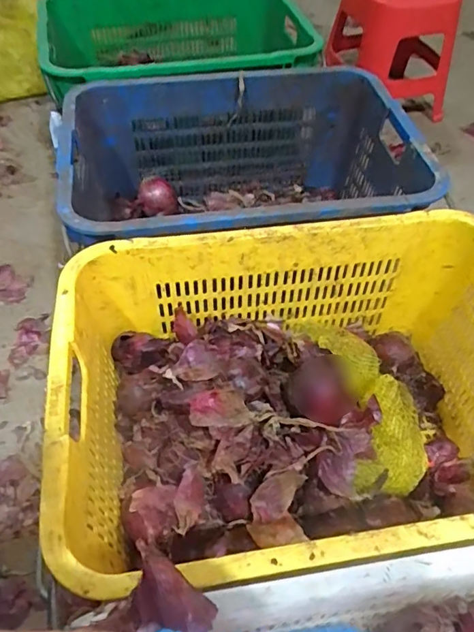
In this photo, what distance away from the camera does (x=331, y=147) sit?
3.721 ft

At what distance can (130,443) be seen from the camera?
0.74 metres

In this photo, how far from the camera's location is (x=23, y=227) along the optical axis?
3.830ft

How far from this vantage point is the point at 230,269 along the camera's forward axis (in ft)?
2.44

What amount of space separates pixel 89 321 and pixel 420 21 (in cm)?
112.5

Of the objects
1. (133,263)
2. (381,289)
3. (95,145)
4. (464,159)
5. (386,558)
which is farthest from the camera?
(464,159)

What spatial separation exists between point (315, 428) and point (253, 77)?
70.2cm

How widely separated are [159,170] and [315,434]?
728 millimetres

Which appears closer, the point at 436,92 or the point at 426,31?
the point at 426,31

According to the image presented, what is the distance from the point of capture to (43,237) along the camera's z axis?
3.750 ft

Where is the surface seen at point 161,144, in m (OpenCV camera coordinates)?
(-0.164, -0.372, 1.098)

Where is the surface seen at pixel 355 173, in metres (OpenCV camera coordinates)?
(0.256, -0.307, 1.087)

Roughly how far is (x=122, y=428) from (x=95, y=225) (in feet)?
0.98

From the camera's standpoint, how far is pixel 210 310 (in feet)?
2.63

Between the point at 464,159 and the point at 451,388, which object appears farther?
the point at 464,159

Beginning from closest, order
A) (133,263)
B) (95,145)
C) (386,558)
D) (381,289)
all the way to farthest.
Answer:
1. (386,558)
2. (133,263)
3. (381,289)
4. (95,145)

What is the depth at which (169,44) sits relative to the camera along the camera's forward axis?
145.6 centimetres

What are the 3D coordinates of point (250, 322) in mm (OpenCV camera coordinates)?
(23, 11, 823)

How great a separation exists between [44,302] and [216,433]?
0.53 metres

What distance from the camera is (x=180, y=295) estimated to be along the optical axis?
766mm

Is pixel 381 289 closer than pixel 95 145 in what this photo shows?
Yes

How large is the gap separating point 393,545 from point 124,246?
486mm

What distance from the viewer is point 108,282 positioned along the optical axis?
28.19 inches
